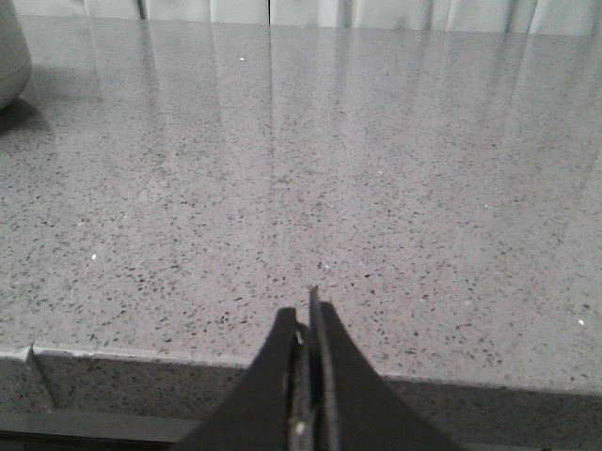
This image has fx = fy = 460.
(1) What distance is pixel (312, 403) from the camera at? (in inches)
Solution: 4.0 inches
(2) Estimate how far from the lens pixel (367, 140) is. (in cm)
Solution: 35.8 centimeters
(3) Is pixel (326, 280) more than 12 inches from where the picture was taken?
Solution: nope
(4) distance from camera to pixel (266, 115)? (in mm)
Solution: 396 millimeters
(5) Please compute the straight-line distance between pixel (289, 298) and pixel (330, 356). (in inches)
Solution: 4.9 inches
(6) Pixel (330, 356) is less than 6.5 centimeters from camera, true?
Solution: nope
